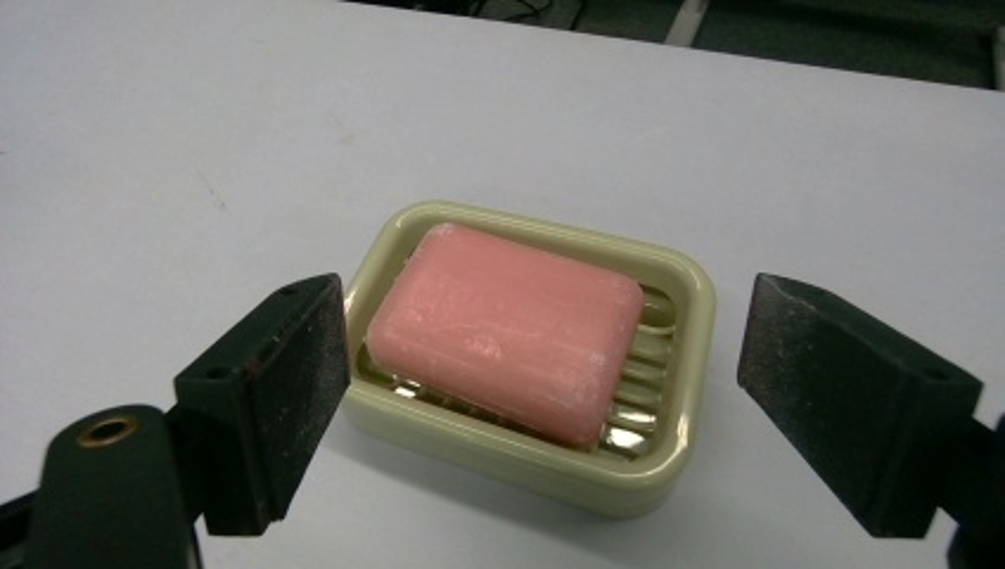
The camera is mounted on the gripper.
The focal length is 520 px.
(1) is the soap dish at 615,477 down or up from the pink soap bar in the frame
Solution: down
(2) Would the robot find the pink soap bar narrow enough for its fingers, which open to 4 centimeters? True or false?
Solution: false
